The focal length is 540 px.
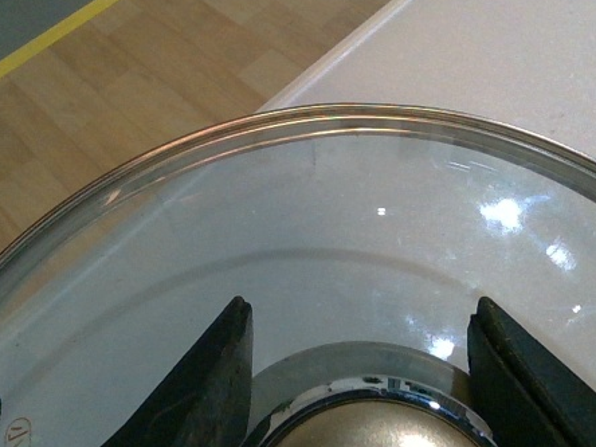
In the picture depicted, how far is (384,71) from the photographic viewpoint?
23.6 centimetres

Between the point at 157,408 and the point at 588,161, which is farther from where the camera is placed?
the point at 588,161

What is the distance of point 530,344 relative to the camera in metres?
0.084

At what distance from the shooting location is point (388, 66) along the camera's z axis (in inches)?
9.36

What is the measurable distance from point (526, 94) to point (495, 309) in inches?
6.33

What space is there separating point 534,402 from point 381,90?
0.577ft

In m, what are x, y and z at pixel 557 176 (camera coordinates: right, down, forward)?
(0.079, -0.014, 0.160)

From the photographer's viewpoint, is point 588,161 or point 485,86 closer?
point 588,161

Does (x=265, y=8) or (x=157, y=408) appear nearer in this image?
(x=157, y=408)

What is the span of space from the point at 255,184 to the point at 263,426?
11.3 centimetres

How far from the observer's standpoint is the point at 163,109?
48.52 inches

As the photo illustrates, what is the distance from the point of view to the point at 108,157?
117.2 cm

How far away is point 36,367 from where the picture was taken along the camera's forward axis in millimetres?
162

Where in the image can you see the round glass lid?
(419,208)

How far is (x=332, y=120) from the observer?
17.1 cm

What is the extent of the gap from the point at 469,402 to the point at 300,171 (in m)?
0.109

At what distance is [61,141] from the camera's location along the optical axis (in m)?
1.205

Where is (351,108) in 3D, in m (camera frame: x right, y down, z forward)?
(0.017, -0.037, 0.171)
